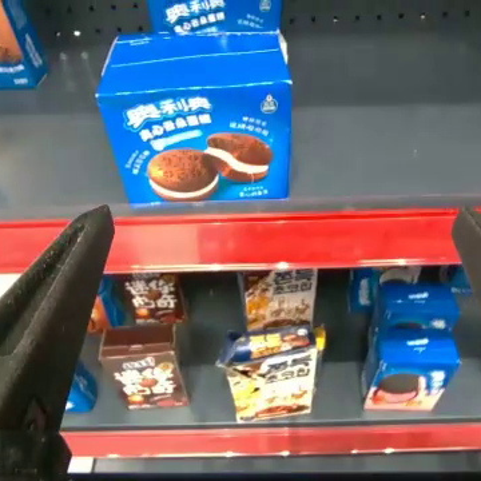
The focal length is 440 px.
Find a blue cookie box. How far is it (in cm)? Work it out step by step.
Position in the image: (202, 79)
Opposite edges: (105, 120), (290, 117)
Apparent size = √((290 - 105)² + (120 - 117)²) = 185 px
Actual size ≈ 10.3 cm
Depth = focal length × actual size / apparent size = 440 × 10.3 / 185 = 24.5 cm
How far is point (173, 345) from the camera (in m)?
0.538
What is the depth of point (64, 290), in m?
0.093
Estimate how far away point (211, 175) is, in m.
0.267
